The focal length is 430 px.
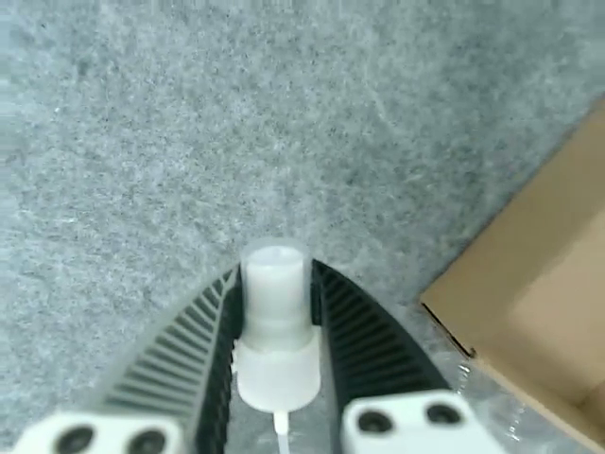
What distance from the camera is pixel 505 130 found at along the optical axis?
0.19m

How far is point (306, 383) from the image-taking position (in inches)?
5.22

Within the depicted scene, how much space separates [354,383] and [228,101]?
13.1 centimetres

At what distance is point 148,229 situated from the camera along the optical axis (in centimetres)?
19.5

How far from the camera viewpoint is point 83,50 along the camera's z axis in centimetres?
16.8

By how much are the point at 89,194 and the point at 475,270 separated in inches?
7.06

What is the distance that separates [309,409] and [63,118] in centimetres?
18.7

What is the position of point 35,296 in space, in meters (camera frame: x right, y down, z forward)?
(-0.126, 0.031, 0.203)

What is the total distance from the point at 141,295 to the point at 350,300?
0.13 metres

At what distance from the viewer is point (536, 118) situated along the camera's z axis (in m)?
0.19

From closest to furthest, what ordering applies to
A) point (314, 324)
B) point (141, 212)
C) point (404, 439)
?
1. point (404, 439)
2. point (314, 324)
3. point (141, 212)

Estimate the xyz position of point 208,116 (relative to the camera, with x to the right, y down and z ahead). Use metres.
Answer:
(-0.039, -0.048, 0.180)

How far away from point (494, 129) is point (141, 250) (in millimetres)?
169

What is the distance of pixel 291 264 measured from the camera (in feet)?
0.40

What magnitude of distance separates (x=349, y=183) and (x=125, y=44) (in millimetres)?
107

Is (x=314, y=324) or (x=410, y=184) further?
(x=410, y=184)

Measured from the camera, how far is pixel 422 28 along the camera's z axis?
0.568ft

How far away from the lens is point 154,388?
3.33 inches

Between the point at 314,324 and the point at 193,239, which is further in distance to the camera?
the point at 193,239

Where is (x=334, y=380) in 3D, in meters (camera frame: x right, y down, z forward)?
(0.007, 0.031, 0.088)

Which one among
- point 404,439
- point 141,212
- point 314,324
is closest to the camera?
point 404,439

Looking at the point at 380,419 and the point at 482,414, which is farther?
the point at 482,414

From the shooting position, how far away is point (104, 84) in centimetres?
17.3
